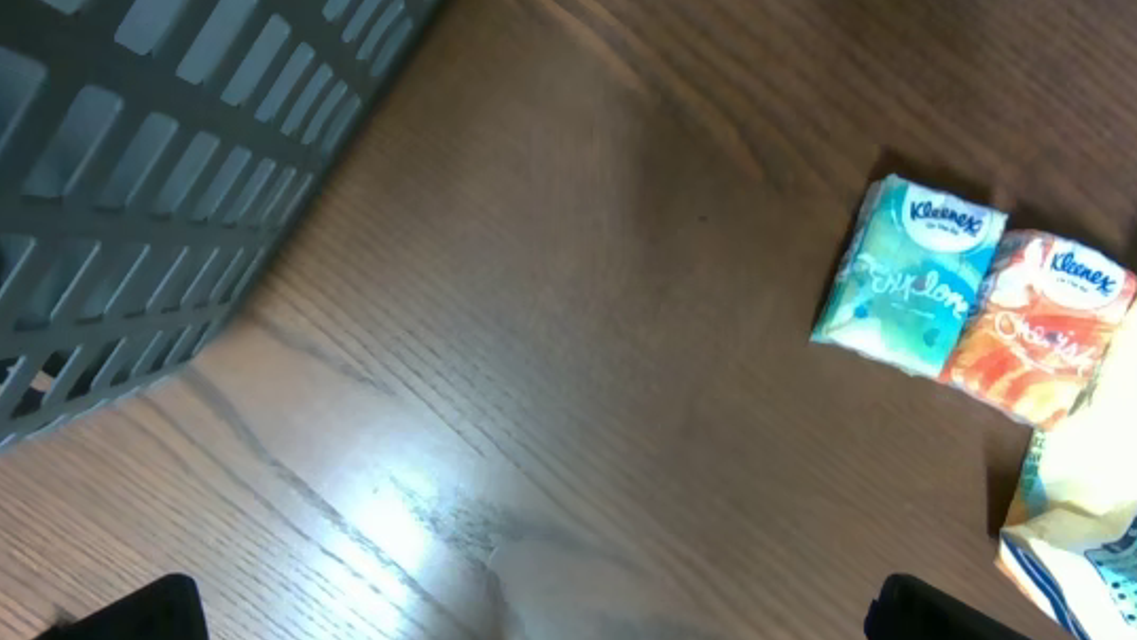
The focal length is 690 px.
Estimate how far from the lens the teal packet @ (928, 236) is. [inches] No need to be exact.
11 inches.
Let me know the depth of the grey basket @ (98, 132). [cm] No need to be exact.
I'd say 15 centimeters.
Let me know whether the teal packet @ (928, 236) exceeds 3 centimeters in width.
yes
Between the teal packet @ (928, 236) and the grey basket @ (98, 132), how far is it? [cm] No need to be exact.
~29 centimeters
